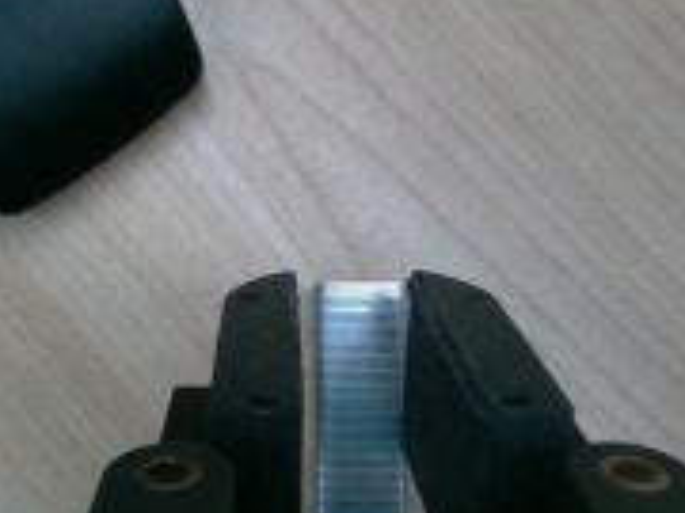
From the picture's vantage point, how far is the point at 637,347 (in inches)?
5.08

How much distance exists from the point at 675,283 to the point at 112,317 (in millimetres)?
86

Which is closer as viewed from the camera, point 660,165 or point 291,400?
point 291,400

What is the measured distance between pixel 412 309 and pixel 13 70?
0.210 ft

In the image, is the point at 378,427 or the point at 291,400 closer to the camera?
the point at 291,400

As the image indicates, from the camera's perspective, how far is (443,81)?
13.2 centimetres

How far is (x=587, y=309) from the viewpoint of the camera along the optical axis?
129mm

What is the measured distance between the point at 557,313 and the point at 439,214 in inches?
0.92

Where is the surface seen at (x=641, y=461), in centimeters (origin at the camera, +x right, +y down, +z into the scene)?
(2.6, 1.8, 7.3)

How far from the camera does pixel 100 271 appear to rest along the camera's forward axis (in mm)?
123

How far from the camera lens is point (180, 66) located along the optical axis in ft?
0.395

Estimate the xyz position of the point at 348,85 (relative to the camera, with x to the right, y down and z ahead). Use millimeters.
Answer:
(1, -27, 130)

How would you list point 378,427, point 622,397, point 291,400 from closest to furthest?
point 291,400 < point 378,427 < point 622,397

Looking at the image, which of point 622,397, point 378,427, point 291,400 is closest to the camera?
point 291,400

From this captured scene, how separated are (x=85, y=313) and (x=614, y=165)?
0.085m

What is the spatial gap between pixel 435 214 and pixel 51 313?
60 mm

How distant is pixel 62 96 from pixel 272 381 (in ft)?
0.195

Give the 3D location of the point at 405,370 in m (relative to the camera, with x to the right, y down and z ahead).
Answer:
(0.008, 0.014, 0.102)

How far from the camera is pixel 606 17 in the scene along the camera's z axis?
136mm

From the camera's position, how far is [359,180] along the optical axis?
12.9 centimetres

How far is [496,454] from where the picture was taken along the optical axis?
7.5cm

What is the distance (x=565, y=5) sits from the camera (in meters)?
0.135

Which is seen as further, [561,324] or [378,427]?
[561,324]
